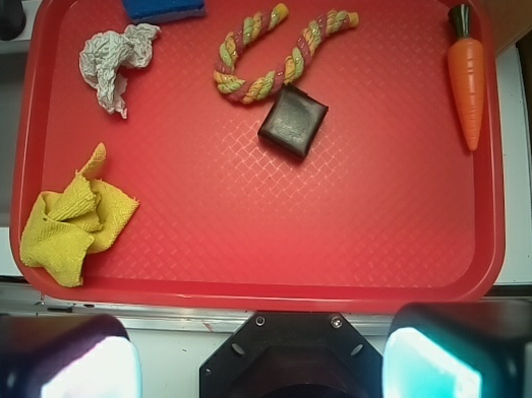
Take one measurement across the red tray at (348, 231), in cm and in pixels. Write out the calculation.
Physical size ≈ 41.0 cm
Edge pixels: (18, 140), (500, 140)
Size in the image = 500 - 18 = 482 px
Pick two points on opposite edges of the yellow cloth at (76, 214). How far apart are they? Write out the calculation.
Physical size ≈ 7.2 cm
Edge pixels: (46, 190), (112, 243)
Size in the image = √((112 - 46)² + (243 - 190)²) = 85 px
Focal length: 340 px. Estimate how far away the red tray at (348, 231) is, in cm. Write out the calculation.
Depth = focal length × physical size / size in the image = 340 × 41.0 / 482 = 28.9 cm
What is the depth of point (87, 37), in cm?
30.1
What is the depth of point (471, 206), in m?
0.28
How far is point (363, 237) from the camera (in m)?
0.28
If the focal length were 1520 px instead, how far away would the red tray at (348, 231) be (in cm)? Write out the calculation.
Depth = focal length × physical size / size in the image = 1520 × 41.0 / 482 = 129.3 cm
